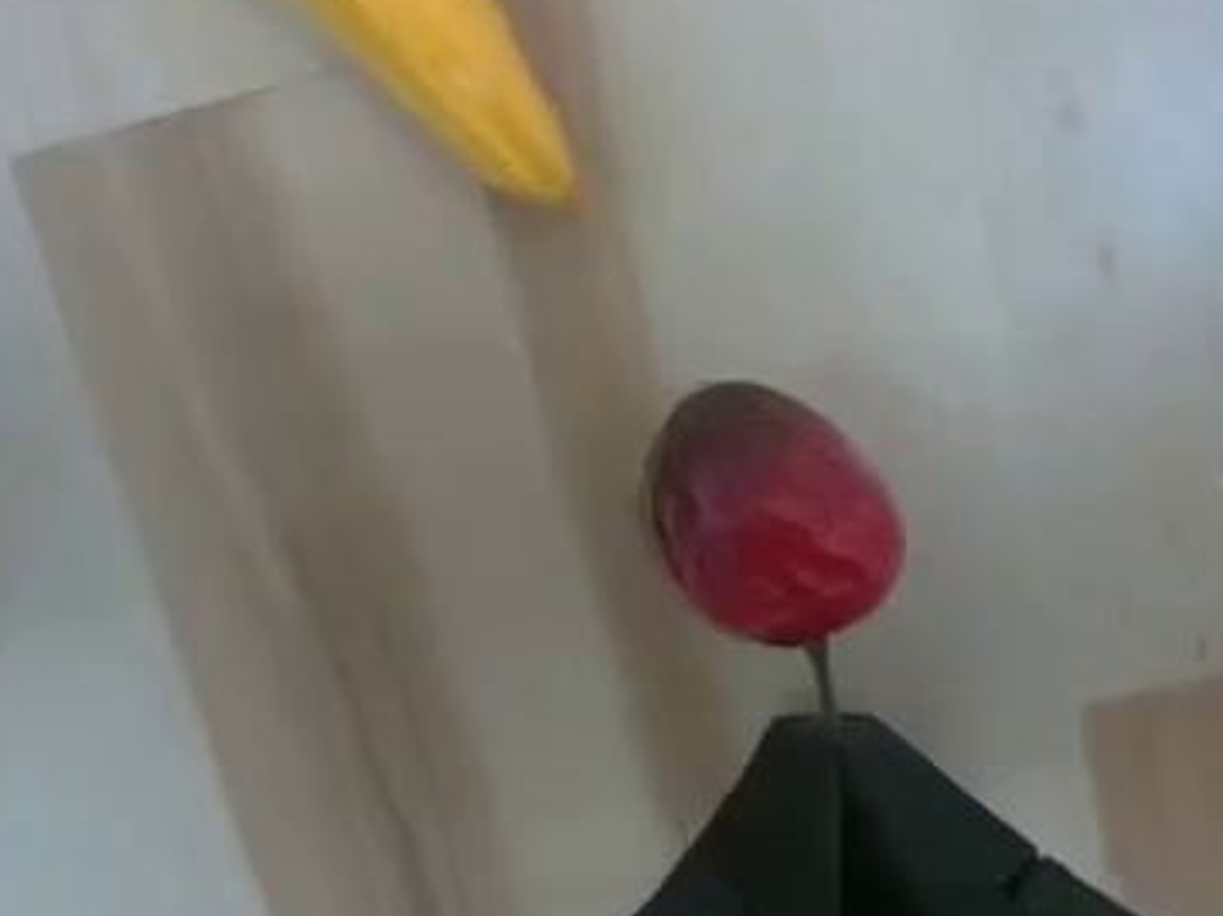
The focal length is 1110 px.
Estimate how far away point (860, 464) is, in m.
0.094
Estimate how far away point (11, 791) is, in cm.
11.2
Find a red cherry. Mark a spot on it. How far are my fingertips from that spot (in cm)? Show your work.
Where the fingertips would meet: pixel (825, 755), depth ≈ 10.9 cm
Red cherry: pixel (781, 515), depth ≈ 8.9 cm
Forward = object depth - fingertip depth = 8.9 - 10.9 = -2.0 cm
Right of the fingertips ≈ -0.5 cm
Down from the fingertips ≈ -2.3 cm
Straight-line distance = √(forward² + right² + down²) = √((-2.0)² + (-0.5)² + (-2.3)²) = 3.1 cm
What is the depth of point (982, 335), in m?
0.099
